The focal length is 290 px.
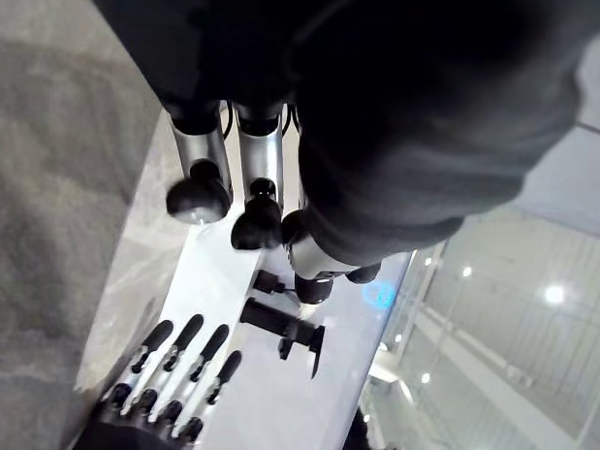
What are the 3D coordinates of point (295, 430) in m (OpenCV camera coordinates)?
(-0.010, 0.442, 0.622)

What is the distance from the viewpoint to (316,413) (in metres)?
0.618

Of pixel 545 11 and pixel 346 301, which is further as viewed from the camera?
pixel 346 301

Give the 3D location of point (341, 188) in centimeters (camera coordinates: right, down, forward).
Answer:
(1.1, -0.9, 7.5)

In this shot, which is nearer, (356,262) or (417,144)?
(417,144)

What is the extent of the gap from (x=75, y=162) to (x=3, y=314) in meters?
0.096

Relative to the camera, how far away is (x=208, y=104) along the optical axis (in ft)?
0.320

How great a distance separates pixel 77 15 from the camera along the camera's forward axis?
15.8 centimetres

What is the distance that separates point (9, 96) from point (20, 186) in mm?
50

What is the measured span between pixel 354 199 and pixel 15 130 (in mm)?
196

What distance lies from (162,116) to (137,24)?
0.338ft

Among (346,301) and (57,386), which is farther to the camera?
(346,301)

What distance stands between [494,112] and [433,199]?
2.4 cm

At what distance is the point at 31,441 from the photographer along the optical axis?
16.5 centimetres

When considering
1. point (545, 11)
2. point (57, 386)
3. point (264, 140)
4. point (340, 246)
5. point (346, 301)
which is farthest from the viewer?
point (346, 301)

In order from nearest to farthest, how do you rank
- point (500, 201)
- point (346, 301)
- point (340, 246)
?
point (500, 201) → point (340, 246) → point (346, 301)

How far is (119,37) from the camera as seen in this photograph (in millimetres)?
70

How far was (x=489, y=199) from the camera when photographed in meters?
0.064

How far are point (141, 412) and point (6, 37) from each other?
0.734ft

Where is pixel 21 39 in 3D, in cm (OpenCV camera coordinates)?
(-15.1, -10.0, 16.1)

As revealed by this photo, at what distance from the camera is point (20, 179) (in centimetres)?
16.3

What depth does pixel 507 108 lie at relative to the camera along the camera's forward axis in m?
0.046

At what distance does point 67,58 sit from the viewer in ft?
0.522
